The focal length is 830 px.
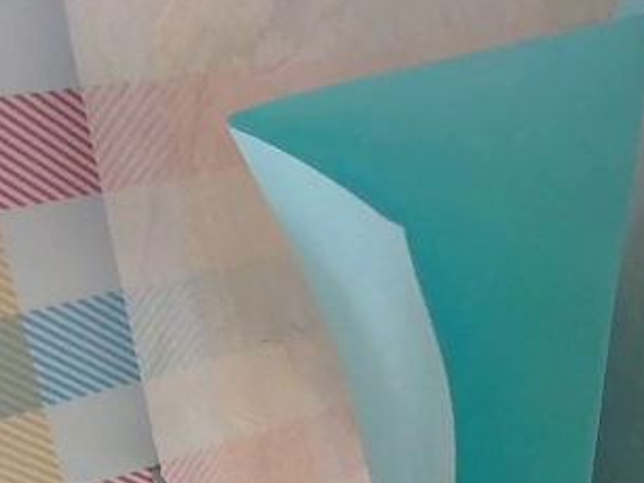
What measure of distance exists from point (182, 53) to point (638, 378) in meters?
0.288

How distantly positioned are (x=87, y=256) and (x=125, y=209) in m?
0.156

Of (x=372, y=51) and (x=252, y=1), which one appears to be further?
(x=252, y=1)

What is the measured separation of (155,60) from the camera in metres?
0.435

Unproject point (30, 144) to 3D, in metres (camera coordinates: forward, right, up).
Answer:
(0.705, -0.231, 0.077)

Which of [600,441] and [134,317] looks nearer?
[600,441]

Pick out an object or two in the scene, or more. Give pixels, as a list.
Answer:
- paper [535, 290]

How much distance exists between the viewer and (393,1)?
209 millimetres

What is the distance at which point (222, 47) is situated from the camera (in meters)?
0.335

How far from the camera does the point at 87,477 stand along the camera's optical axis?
0.771 metres

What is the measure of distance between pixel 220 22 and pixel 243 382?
0.576 ft

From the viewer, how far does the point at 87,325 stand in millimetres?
749

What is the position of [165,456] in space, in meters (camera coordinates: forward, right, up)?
(0.682, -0.125, -0.175)

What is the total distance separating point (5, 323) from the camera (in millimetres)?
719

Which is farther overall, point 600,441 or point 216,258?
point 216,258

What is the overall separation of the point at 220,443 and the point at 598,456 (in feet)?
1.163

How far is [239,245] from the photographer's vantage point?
37.3 cm

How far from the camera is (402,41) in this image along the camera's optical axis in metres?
0.209
